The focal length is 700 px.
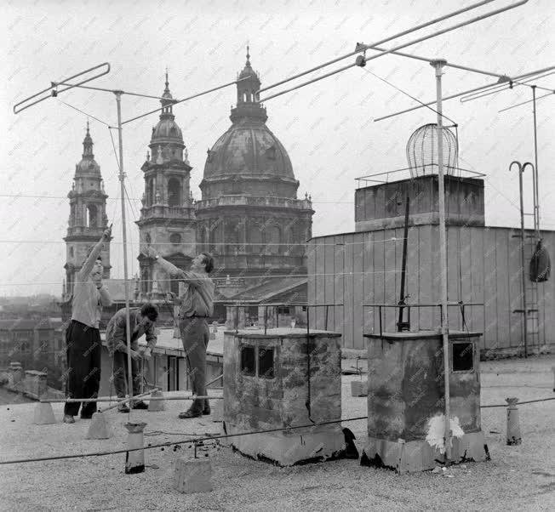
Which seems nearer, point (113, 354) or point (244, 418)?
point (244, 418)

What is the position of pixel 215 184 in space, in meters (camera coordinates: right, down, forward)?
(-6.81, -7.85, 77.19)

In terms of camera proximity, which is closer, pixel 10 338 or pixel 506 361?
pixel 506 361

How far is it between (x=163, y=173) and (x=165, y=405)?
55.5 meters

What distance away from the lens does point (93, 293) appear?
37.5 feet

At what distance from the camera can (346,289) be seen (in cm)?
2673

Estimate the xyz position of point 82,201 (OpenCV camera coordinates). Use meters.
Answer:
(-19.90, -5.51, 71.25)

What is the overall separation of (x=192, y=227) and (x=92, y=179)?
12.5 m

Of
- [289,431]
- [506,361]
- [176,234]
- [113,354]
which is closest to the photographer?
[289,431]

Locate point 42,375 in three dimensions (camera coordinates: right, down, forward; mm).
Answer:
(-8683, 4428, 25891)

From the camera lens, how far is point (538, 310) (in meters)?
26.5

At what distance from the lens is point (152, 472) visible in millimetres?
8648

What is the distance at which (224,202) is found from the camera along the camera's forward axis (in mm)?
73625

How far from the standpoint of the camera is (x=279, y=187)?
3059 inches

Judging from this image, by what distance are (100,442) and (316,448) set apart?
10.8ft

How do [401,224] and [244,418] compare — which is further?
[401,224]

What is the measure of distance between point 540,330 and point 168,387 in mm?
14460

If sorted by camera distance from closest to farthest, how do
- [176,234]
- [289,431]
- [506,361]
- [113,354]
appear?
[289,431] < [113,354] < [506,361] < [176,234]

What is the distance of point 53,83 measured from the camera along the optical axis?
36.3ft

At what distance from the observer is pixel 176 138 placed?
225ft

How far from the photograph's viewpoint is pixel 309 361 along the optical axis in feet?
30.2

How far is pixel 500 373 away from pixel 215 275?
5472cm

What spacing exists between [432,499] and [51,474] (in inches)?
181
